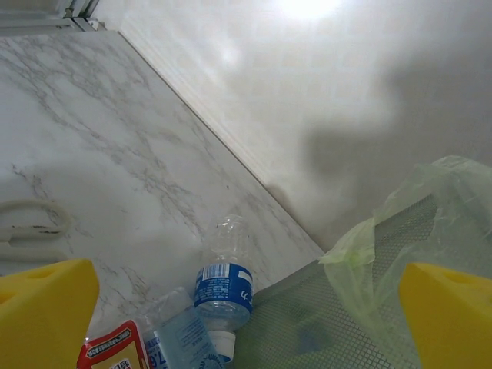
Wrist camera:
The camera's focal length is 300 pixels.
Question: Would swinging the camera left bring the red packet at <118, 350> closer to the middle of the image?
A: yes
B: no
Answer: A

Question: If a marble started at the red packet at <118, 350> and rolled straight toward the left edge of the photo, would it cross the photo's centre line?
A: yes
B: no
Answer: B

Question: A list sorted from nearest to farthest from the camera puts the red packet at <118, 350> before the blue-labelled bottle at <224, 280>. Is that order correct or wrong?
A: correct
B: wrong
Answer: A

